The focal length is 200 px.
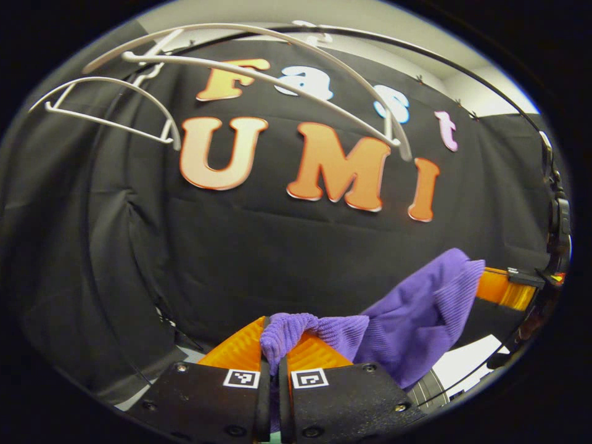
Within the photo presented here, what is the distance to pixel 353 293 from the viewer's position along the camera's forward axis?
739 mm

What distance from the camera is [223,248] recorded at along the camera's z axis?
706mm

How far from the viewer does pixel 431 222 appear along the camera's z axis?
0.73 m

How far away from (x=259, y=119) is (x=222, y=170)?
247 mm

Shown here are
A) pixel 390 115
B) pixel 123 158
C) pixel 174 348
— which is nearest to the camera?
pixel 390 115

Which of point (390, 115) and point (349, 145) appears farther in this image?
point (349, 145)

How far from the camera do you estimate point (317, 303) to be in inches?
28.86

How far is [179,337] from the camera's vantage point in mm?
687

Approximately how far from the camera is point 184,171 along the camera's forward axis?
0.64 metres

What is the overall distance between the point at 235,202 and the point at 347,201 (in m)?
0.40

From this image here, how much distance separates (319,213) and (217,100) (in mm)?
629

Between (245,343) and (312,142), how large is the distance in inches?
26.29

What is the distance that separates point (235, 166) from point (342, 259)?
549 mm

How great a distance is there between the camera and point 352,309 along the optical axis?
0.75 metres

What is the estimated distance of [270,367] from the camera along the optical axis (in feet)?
0.23

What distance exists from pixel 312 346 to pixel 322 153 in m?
0.65

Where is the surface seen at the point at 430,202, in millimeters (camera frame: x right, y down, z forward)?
(595, -97, 717)

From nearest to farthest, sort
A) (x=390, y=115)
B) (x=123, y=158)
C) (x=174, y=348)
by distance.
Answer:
(x=390, y=115)
(x=123, y=158)
(x=174, y=348)

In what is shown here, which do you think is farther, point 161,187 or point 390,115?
point 161,187

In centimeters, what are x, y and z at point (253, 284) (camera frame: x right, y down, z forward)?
(-16.1, 27.8, 72.0)

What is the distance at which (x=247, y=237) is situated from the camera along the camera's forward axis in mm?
698

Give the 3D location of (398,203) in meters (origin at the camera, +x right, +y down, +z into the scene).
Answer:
(0.405, -0.084, 0.703)
